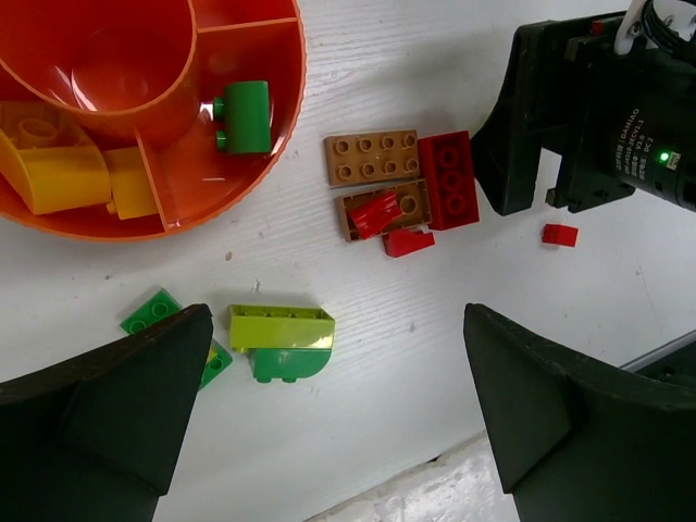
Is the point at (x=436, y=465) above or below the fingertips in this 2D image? Below
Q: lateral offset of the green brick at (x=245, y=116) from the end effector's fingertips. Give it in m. Left 0.042 m
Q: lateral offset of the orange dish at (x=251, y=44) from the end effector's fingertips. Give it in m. Left 0.036 m
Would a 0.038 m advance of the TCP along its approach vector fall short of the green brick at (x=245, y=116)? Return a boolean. True
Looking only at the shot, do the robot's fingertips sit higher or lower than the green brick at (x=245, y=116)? Lower
